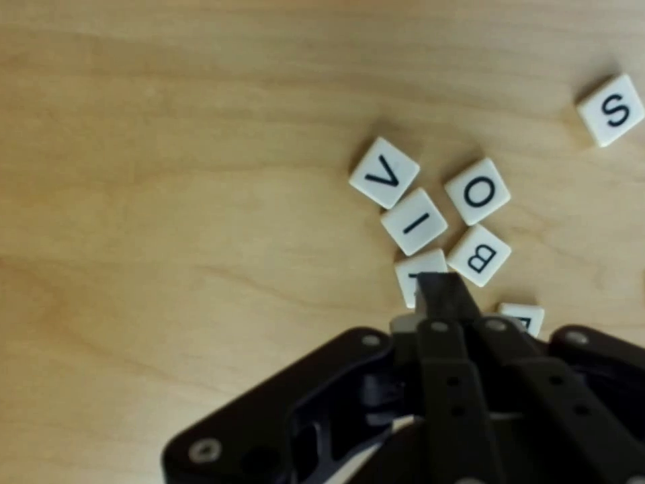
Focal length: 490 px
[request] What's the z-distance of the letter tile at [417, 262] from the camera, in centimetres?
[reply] 18.0 centimetres
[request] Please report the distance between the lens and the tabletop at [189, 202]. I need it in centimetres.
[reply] 16.8 centimetres
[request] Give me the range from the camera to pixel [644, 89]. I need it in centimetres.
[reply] 16.8 centimetres
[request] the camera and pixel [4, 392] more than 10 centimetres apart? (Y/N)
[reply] Y
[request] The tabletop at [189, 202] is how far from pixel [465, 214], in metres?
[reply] 0.096 metres
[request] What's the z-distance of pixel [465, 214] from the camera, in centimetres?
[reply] 17.3 centimetres
